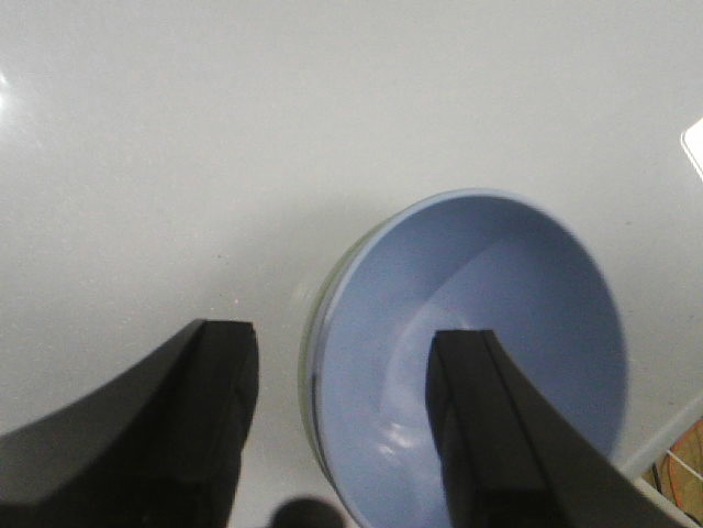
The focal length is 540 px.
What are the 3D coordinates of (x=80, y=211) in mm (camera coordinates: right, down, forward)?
(-121, -12, 242)

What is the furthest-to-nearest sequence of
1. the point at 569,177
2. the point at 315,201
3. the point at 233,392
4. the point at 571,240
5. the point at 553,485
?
the point at 569,177 → the point at 315,201 → the point at 571,240 → the point at 233,392 → the point at 553,485

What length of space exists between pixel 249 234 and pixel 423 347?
97 millimetres

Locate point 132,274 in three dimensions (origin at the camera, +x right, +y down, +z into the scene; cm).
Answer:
(-9.9, 1.6, 24.3)

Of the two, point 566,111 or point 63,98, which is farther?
point 566,111

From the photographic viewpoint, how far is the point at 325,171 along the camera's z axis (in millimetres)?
265

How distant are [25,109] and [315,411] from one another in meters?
0.186

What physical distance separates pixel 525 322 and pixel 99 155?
20.7cm

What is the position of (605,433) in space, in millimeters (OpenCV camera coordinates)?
(99, 76, 212)

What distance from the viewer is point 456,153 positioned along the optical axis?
27.9cm

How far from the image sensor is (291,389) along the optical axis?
9.88 inches

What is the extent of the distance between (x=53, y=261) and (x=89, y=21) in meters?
0.111

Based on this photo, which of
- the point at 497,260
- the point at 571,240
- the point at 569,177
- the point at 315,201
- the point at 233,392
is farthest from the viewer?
the point at 569,177

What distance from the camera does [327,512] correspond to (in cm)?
24.8

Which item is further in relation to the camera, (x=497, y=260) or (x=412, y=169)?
(x=412, y=169)

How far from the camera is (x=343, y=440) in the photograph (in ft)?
0.688

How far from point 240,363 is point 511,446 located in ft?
0.162

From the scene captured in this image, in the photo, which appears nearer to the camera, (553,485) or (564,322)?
(553,485)

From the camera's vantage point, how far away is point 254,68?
0.263m

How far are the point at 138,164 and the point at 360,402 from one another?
146 mm

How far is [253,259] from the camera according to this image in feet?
0.832

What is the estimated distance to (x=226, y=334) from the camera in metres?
0.109

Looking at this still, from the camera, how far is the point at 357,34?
274mm
